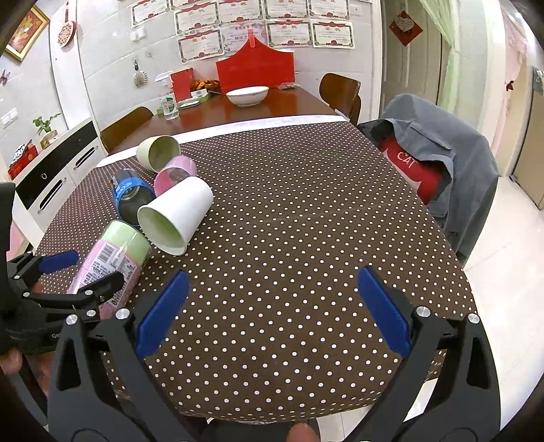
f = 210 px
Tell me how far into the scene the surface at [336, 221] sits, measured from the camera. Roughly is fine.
The z-distance from the camera to the surface at [336, 221] is 26 cm.
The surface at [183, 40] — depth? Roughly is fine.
The surface at [183, 40] appears at a camera distance of 88 cm.
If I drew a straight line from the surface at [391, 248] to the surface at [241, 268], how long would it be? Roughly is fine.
As the crow flies, the surface at [391, 248] to the surface at [241, 268] is 17 cm.
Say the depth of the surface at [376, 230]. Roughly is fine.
Along the camera's viewing axis, the surface at [376, 230] is 24 cm out.
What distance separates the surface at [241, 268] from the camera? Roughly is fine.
Measured from the camera, the surface at [241, 268] is 22 cm away.
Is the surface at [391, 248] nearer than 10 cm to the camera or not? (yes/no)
no
